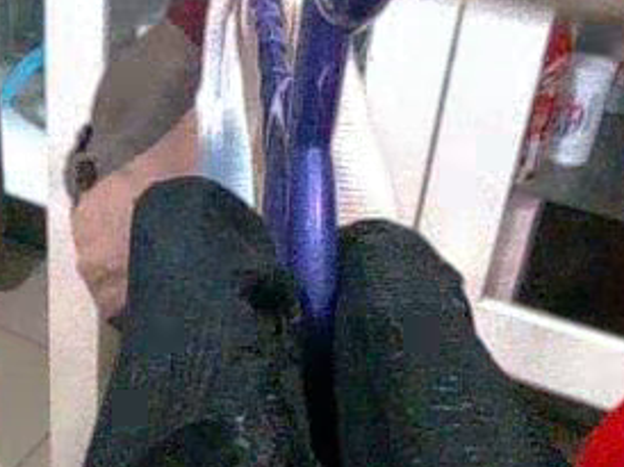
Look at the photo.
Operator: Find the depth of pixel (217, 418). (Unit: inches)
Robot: Approximately 2.5 inches
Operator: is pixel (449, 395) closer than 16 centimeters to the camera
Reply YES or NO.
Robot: YES
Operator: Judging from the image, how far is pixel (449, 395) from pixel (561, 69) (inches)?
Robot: Approximately 29.1 inches
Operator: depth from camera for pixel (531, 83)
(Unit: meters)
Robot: Approximately 0.719 meters
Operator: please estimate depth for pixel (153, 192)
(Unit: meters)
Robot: Approximately 0.094 meters
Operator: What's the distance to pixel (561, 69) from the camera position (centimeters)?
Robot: Approximately 76.7 centimeters
